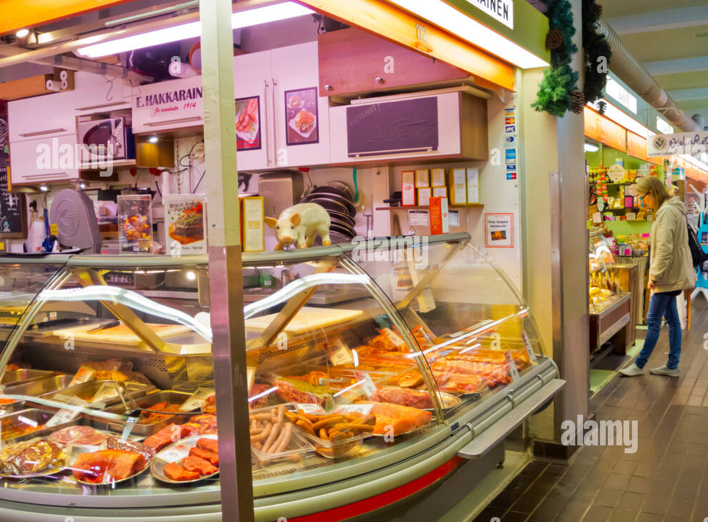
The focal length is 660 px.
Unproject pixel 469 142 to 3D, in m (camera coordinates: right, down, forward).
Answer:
(0.80, -0.82, 4.58)

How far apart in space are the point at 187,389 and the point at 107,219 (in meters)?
4.50

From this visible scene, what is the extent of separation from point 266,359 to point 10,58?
3418 mm

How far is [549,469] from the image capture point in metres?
4.38

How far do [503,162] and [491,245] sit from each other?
2.02ft

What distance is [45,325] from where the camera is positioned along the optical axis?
147 inches

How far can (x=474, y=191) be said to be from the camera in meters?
4.85

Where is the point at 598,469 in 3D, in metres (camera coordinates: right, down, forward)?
(1.64, 1.40, 4.30)

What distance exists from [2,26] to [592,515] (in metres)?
3.76

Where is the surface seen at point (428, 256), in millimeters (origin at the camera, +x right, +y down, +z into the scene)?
(454, -27, 4004)

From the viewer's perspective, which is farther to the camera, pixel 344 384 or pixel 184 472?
pixel 344 384

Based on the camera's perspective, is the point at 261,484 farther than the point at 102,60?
No

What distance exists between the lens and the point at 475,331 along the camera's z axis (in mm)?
4135

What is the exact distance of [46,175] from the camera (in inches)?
285

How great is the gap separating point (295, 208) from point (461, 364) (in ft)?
4.50

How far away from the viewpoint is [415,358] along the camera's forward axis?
121 inches

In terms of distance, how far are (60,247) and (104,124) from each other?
3128mm

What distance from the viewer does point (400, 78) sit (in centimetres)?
465

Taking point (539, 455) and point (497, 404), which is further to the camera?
point (539, 455)

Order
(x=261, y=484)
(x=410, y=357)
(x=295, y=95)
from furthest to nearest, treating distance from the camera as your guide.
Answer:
(x=295, y=95)
(x=410, y=357)
(x=261, y=484)

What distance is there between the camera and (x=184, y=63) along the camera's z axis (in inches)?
252

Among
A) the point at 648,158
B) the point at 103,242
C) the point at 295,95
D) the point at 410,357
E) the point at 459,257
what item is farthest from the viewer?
the point at 648,158

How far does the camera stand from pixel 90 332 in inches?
140
